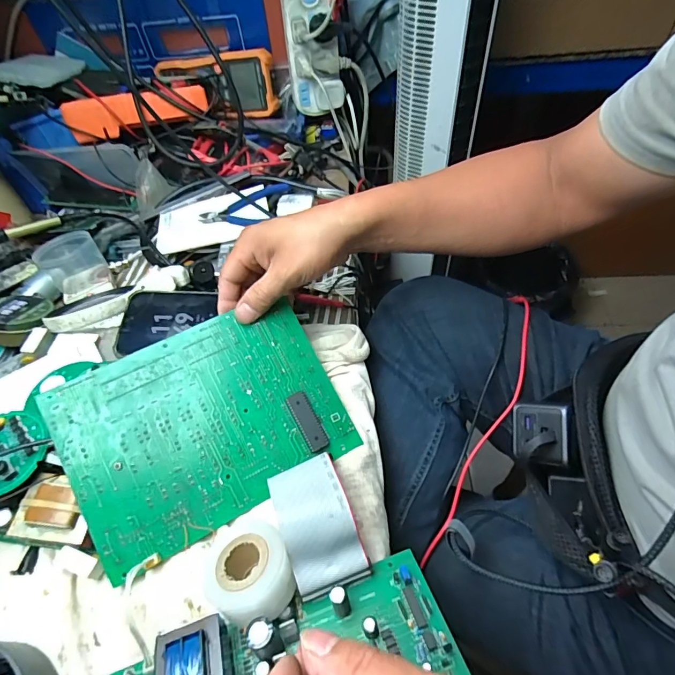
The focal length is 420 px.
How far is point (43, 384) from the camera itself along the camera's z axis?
14.69 inches

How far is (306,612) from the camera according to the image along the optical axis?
298 millimetres

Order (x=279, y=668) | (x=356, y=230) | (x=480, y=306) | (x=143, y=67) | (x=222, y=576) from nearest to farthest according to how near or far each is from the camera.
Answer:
(x=279, y=668), (x=222, y=576), (x=356, y=230), (x=480, y=306), (x=143, y=67)

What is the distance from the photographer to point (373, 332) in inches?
19.32

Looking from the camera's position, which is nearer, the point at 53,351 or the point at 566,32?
the point at 53,351

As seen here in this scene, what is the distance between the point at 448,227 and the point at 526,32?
1.683ft

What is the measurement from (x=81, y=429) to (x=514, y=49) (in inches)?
32.05

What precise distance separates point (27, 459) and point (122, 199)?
37.5 cm

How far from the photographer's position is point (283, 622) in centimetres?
28.2

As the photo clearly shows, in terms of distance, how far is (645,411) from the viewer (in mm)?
311

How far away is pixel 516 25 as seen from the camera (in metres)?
0.657

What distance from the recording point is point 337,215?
36.0 cm

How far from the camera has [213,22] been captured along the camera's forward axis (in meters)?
0.596

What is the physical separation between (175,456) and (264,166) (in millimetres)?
396

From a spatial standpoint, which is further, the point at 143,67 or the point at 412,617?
the point at 143,67

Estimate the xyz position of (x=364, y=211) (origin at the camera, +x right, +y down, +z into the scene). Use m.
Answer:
(0.023, -0.108, 0.364)

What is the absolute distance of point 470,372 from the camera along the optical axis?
454 mm

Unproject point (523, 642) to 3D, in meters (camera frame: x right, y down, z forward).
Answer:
(0.172, 0.281, 0.391)

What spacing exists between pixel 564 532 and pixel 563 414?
9.9 cm

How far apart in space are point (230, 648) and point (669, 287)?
1.532 metres

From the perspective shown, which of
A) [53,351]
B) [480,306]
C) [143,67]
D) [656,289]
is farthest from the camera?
[656,289]

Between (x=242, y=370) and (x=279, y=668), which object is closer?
(x=279, y=668)

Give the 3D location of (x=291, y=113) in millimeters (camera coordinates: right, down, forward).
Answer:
(-73, -357, 676)
